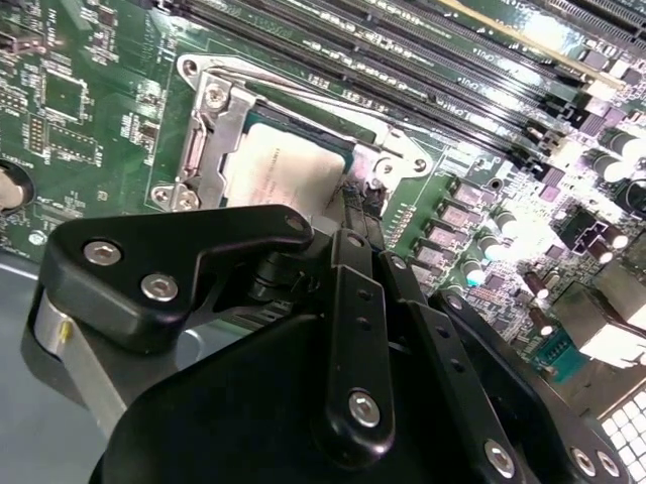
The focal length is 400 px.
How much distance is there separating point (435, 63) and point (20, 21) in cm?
14.9

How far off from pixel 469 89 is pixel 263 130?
0.247ft

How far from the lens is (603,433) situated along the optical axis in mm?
169

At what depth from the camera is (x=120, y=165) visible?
168mm

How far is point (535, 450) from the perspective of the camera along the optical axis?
0.274ft

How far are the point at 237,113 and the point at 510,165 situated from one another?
106 millimetres

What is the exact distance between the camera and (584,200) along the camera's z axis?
0.16 m

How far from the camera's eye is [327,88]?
145mm

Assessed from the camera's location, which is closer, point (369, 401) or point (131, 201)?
point (369, 401)

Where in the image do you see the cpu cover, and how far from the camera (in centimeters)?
(214,126), 15.3 centimeters

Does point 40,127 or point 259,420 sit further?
point 40,127

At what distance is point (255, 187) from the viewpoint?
0.524ft

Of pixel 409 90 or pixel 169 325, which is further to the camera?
pixel 409 90

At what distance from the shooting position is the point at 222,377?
0.213 feet

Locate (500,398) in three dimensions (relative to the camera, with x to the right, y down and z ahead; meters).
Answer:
(0.044, 0.039, 0.098)

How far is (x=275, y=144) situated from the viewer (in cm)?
15.0

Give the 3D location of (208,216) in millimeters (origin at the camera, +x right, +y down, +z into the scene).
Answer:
(-27, -6, 97)

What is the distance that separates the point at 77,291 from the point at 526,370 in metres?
0.10
